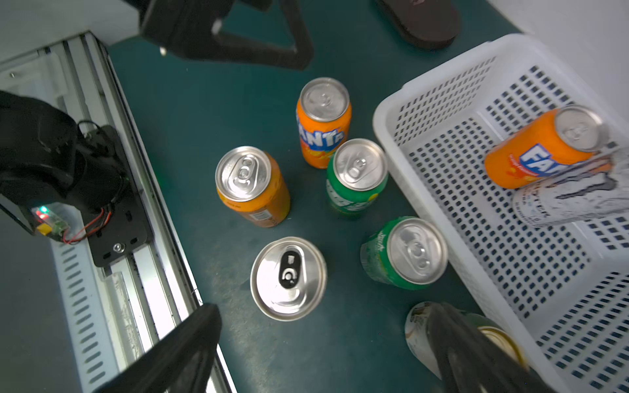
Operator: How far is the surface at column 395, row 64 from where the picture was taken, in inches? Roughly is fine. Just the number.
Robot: 16
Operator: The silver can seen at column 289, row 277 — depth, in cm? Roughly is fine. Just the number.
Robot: 16
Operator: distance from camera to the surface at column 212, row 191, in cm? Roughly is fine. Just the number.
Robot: 33
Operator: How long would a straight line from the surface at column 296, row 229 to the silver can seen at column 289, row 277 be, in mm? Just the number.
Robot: 158
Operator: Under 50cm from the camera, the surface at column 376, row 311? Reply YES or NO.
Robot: YES.
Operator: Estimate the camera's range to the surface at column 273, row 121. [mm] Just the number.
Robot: 369
